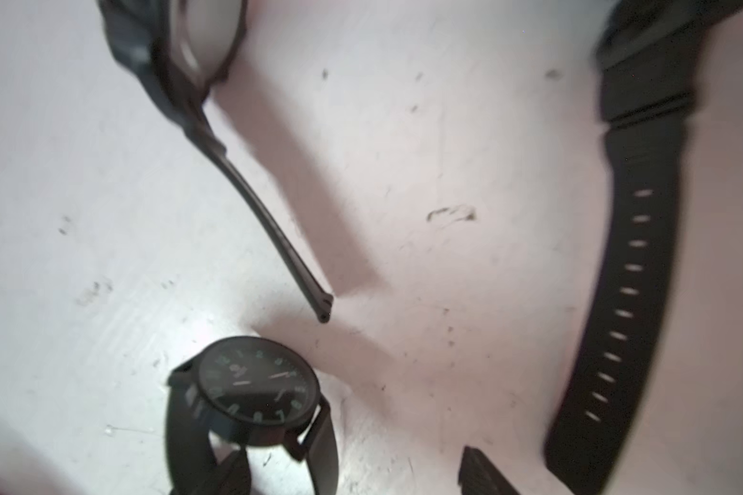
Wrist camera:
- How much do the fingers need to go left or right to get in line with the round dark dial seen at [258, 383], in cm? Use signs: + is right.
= -3.2
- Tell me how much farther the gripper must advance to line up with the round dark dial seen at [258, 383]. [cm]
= 1.3
